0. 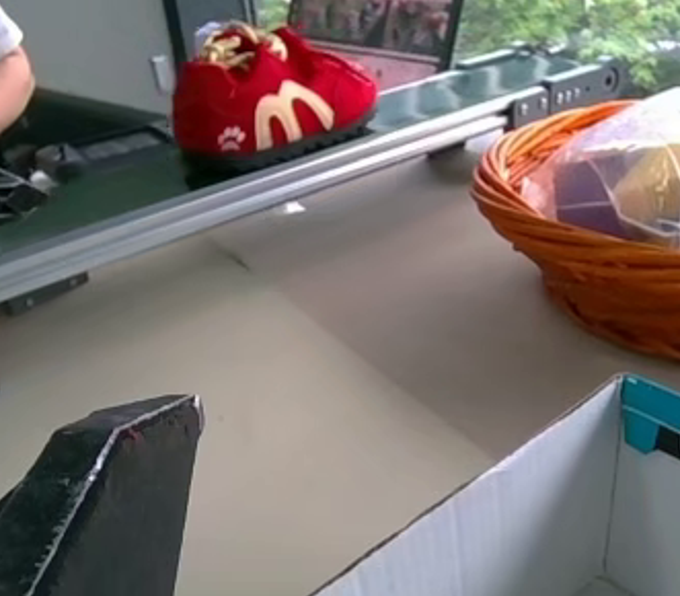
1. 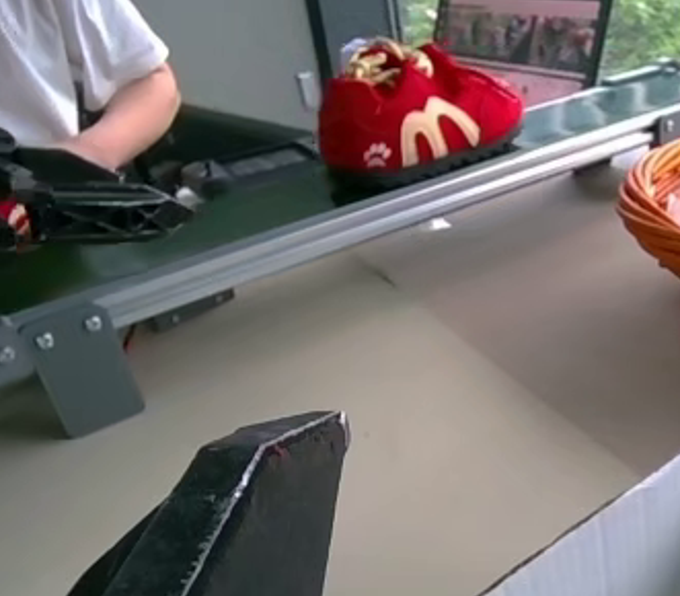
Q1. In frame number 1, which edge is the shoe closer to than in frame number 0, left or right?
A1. Right.

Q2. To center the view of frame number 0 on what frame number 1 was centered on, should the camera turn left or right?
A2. Left.

